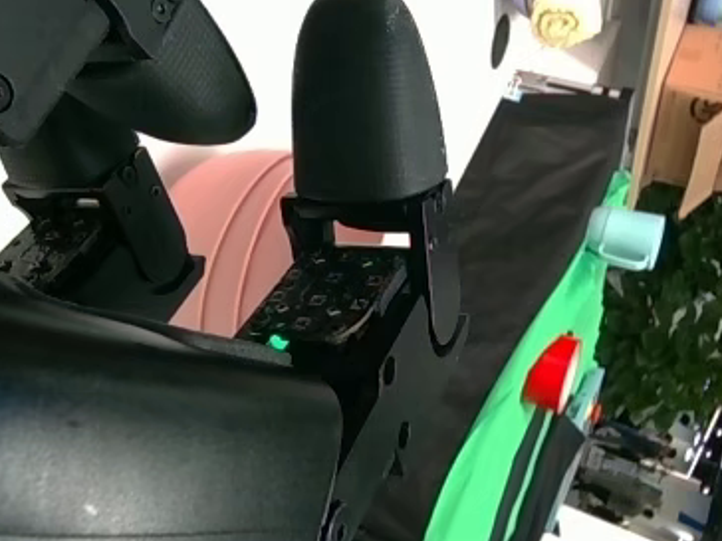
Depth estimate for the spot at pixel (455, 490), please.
33.9 inches
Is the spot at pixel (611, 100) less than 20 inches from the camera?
no
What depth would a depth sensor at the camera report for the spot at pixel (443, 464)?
34.2 inches
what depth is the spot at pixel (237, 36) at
15.2 inches
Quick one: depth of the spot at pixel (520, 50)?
33.2 inches
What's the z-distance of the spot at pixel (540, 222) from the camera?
39.6 inches
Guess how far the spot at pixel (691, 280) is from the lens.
140.9 inches
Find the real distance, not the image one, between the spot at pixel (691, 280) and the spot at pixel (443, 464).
120.6 inches
